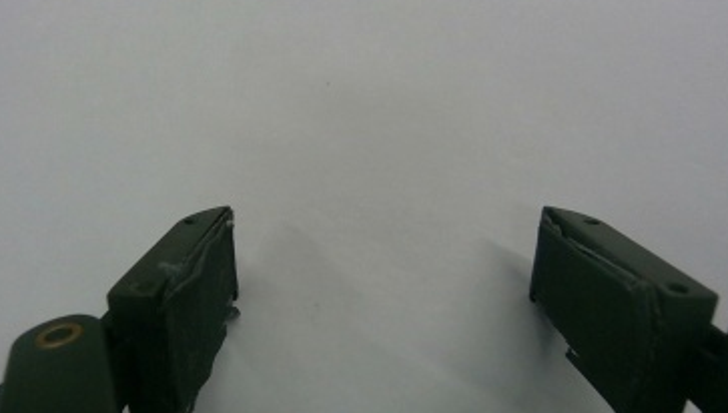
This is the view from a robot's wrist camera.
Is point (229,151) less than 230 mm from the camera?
Yes
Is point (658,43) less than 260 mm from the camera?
Yes
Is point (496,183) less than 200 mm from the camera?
Yes
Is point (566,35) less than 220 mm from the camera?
Yes
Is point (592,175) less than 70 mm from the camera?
No
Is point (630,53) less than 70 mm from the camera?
No
